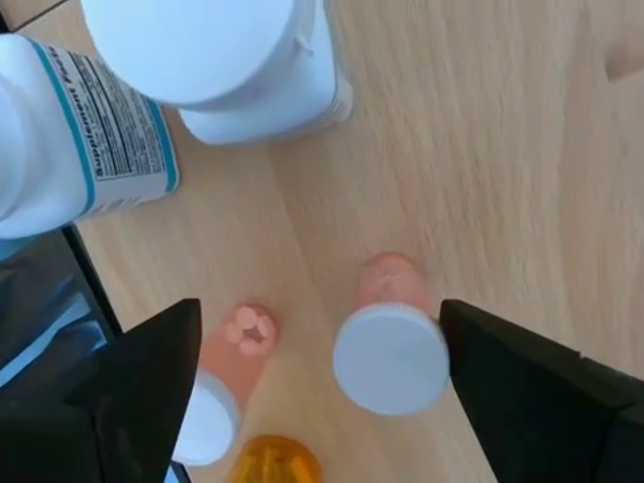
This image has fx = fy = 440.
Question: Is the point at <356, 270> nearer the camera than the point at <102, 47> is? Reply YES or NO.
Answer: NO.

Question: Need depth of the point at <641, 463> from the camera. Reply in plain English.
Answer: The depth of the point at <641, 463> is 59 mm.

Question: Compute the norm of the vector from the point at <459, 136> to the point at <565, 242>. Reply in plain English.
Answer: The estimated distance from the point at <565, 242> to the point at <459, 136> is 50 mm.

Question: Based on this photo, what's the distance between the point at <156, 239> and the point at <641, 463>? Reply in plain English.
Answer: The actual distance between the point at <156, 239> and the point at <641, 463> is close to 159 mm.

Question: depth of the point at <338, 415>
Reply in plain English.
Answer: The picture puts the point at <338, 415> at a depth of 178 mm.

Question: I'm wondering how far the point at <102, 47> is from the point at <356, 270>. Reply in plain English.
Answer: Measured point to point, the point at <356, 270> and the point at <102, 47> are 112 mm apart.

